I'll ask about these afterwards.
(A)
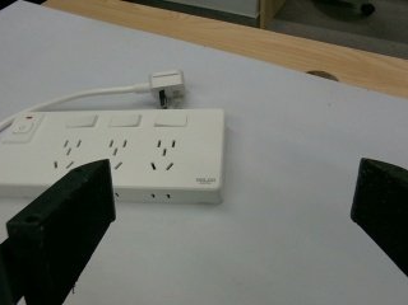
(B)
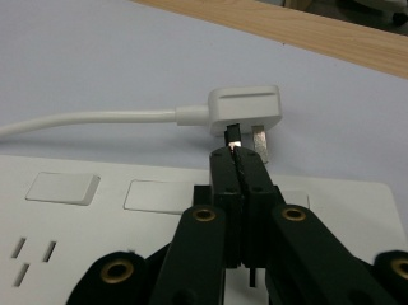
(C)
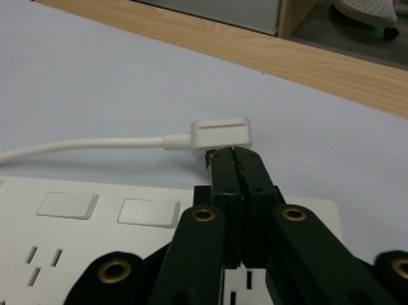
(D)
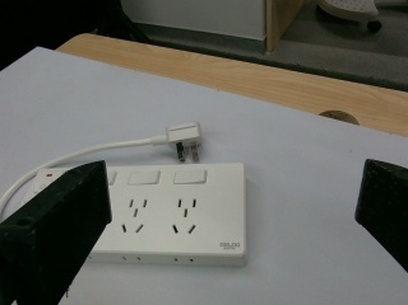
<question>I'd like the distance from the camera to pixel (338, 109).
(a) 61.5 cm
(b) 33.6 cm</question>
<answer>(b) 33.6 cm</answer>
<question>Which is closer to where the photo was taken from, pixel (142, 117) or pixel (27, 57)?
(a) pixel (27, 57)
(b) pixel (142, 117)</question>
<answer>(b) pixel (142, 117)</answer>
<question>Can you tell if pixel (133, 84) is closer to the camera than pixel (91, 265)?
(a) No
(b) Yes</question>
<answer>(a) No</answer>
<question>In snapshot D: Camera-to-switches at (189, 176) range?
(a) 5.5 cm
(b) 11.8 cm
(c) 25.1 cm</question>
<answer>(c) 25.1 cm</answer>
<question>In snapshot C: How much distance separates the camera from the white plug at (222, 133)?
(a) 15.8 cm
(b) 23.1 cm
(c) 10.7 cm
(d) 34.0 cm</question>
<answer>(a) 15.8 cm</answer>
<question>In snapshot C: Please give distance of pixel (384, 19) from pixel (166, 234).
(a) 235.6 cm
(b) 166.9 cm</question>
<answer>(b) 166.9 cm</answer>
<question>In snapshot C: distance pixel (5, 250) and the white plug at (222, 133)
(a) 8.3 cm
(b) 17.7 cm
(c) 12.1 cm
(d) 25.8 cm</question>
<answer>(c) 12.1 cm</answer>
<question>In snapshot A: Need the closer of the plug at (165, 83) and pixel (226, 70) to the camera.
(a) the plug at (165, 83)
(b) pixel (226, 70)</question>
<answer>(a) the plug at (165, 83)</answer>
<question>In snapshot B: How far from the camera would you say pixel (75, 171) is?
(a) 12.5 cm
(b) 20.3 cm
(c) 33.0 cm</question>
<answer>(a) 12.5 cm</answer>
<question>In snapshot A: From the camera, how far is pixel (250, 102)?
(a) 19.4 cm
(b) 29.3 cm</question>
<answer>(b) 29.3 cm</answer>
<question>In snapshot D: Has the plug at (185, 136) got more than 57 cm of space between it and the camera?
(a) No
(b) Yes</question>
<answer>(a) No</answer>
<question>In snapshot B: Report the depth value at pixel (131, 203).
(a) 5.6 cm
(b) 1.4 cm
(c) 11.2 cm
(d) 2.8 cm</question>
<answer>(c) 11.2 cm</answer>
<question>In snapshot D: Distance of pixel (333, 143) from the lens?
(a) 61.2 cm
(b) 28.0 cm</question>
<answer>(b) 28.0 cm</answer>
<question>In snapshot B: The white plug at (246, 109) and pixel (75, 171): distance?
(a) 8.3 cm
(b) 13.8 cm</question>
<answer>(a) 8.3 cm</answer>
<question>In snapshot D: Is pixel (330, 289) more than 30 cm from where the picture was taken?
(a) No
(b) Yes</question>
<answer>(a) No</answer>
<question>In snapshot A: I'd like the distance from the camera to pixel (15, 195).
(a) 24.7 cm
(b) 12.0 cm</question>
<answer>(a) 24.7 cm</answer>
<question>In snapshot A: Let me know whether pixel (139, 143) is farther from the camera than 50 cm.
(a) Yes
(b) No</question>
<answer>(b) No</answer>
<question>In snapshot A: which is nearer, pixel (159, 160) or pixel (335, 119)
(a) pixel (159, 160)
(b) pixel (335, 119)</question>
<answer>(a) pixel (159, 160)</answer>
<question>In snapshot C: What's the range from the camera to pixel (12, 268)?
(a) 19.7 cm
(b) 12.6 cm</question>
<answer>(b) 12.6 cm</answer>
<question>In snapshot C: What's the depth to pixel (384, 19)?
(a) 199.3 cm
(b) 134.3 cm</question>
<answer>(b) 134.3 cm</answer>
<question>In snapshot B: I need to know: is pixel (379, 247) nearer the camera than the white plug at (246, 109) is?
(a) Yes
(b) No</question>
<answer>(a) Yes</answer>
